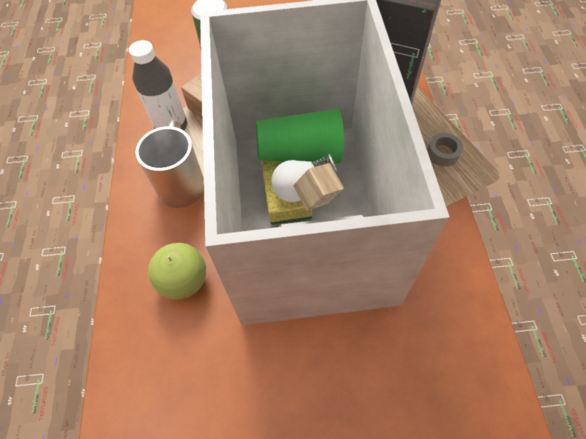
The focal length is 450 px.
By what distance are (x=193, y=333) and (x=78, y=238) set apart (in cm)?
96.2

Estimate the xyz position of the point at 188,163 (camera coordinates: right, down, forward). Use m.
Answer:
(-0.135, -0.073, 0.579)

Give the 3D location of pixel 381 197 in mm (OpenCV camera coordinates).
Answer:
(110, -27, 555)

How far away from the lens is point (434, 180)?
15.09 inches

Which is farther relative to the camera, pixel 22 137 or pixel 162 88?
pixel 22 137

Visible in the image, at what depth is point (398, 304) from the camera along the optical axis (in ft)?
1.807

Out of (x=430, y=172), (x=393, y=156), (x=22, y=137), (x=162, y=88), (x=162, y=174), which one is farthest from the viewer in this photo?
(x=22, y=137)

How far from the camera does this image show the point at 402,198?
0.462m

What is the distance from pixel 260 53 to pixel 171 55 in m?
0.315

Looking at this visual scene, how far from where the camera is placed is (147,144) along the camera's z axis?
1.960 ft

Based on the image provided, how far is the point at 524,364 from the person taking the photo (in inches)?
20.34

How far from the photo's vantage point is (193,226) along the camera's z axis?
0.622m

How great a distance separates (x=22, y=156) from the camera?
4.962 ft

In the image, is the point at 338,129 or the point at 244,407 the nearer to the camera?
the point at 244,407

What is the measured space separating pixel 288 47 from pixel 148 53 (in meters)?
0.187

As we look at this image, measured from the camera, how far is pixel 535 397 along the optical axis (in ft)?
1.635

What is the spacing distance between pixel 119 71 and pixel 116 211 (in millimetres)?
1272

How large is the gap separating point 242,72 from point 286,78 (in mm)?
59

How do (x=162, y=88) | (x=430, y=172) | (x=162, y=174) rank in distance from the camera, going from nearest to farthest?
(x=430, y=172), (x=162, y=174), (x=162, y=88)

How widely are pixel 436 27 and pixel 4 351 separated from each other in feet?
6.038

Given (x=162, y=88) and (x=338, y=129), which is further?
(x=162, y=88)

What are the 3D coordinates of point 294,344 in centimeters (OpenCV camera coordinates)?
(0.2, 15.1, 53.6)

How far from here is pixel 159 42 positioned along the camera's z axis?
818 millimetres
